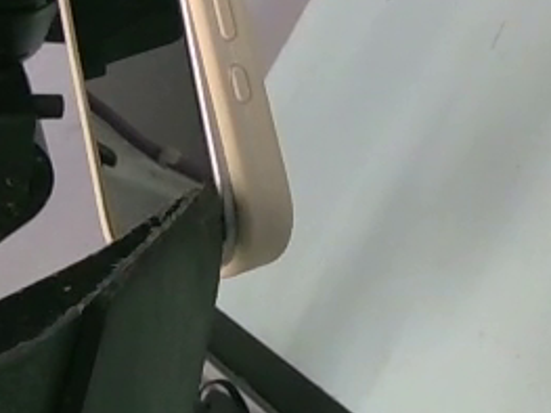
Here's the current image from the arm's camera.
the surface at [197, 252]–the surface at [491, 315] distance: 45.8cm
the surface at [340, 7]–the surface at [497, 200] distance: 29.0cm
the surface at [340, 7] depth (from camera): 78.4cm
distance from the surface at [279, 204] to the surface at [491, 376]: 43.1cm
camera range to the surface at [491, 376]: 54.5cm
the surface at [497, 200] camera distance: 58.8cm
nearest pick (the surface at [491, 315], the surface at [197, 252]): the surface at [197, 252]
